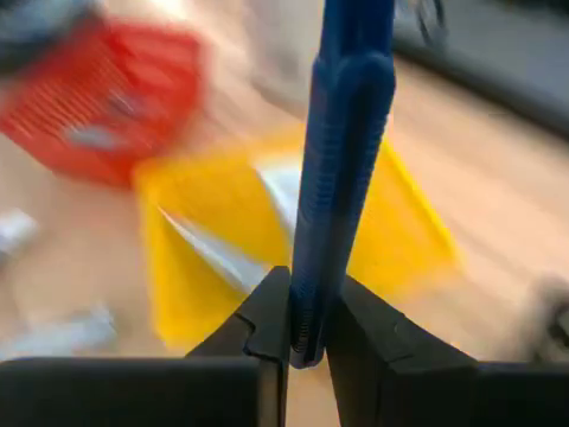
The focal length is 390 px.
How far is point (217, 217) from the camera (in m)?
0.270
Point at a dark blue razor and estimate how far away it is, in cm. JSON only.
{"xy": [339, 154], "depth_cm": 5.9}
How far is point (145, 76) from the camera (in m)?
0.374
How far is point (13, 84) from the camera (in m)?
0.394
